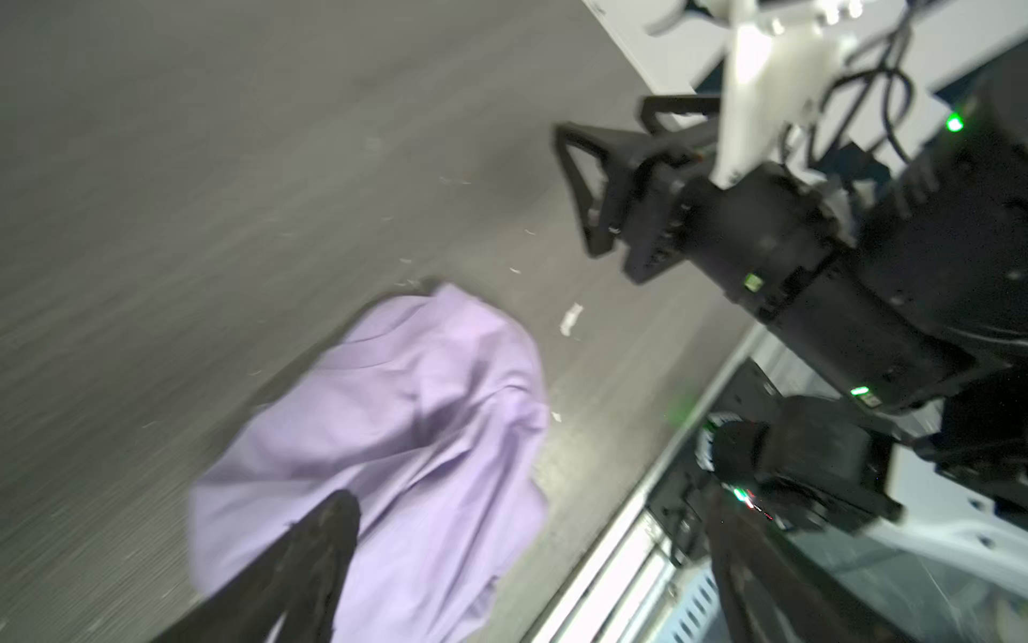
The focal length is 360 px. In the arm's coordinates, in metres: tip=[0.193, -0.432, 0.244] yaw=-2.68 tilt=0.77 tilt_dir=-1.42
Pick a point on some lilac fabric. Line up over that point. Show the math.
Lilac fabric: at (400, 424)
Spot straight below the gripper: (452, 452)
Gap right in the picture ≈ -0.036 m
Gap up in the picture ≈ 0.018 m
Picture right, in the arm's axes = (cos(yaw), sin(yaw)) = (cos(-2.68), sin(-2.68)) = (-0.895, -0.445)
Picture up, in the arm's axes = (-sin(yaw), cos(yaw)) = (0.445, -0.895)
Move = gap right * picture right + gap up * picture up = -0.036 * (-0.895, -0.445) + 0.018 * (0.445, -0.895) = (0.040, 0.000) m
Target = tip + move = (0.193, -0.432) + (0.040, 0.000) = (0.233, -0.432) m
Distance to move = sqrt(0.040^2 + 0.000^2) = 0.040 m
Lined up before the move (within 0.02 m)? 0.040 >= 0.02, so no
